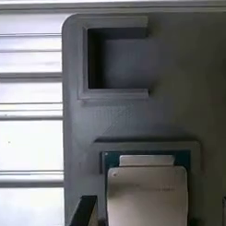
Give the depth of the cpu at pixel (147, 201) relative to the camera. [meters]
0.190
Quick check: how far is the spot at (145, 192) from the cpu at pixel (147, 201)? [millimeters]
5
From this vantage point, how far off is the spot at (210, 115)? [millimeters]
200
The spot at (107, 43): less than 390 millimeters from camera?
Yes
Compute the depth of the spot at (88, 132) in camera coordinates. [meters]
0.204
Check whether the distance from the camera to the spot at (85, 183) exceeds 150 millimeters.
Yes
